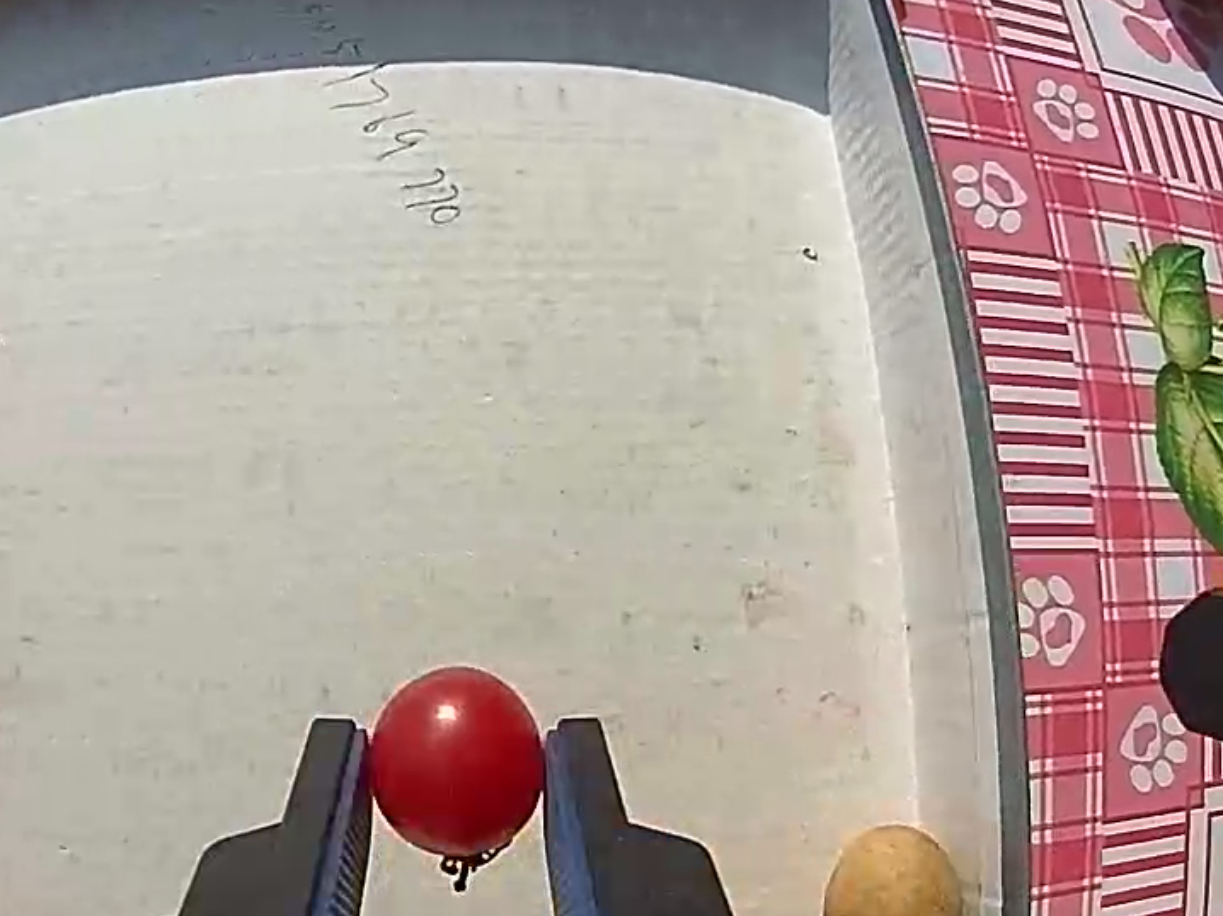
Prompt: Seen from the camera, does reaching the tan round fruit at pixel (891, 896) from its left put the hand between the cherry tomato at pixel (455, 755) and the tan round fruit at pixel (891, 896)?
a. no
b. yes
Response: b.

Prompt: To have a horizontal scan of the image reach the cherry tomato at pixel (455, 755) only after the tan round fruit at pixel (891, 896), should it begin at the left or right edge?
a. left
b. right
Response: b.

Prompt: First claim: the tan round fruit at pixel (891, 896) is closer to the camera than the cherry tomato at pixel (455, 755). Second claim: the cherry tomato at pixel (455, 755) is closer to the camera than the tan round fruit at pixel (891, 896). Which should be accepted, the second claim or the first claim?
a. the first claim
b. the second claim
Response: b.

